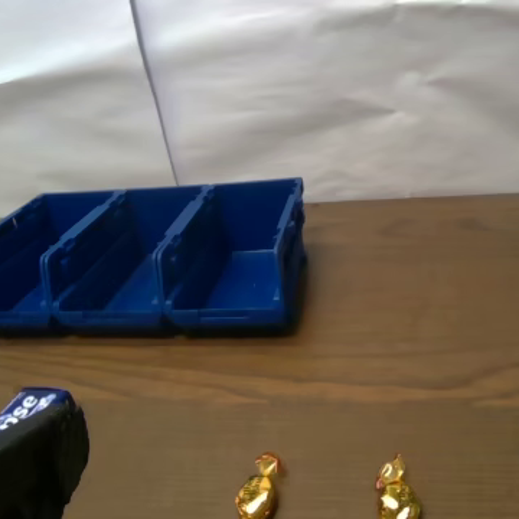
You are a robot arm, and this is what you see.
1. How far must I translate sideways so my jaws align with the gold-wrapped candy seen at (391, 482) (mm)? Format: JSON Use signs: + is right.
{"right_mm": 43}
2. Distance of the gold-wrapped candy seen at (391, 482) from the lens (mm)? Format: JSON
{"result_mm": 262}
